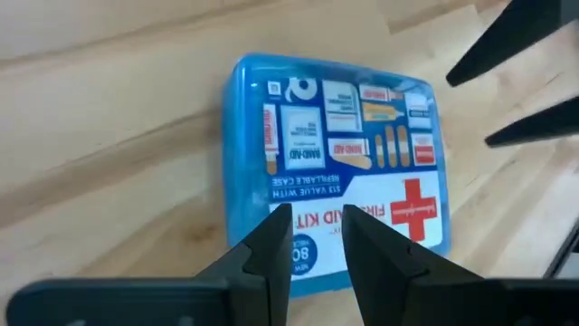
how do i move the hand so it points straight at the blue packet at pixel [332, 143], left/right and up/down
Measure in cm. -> right 1.4 centimetres / up 0.8 centimetres
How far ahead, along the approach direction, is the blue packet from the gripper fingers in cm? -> ~7.2 centimetres
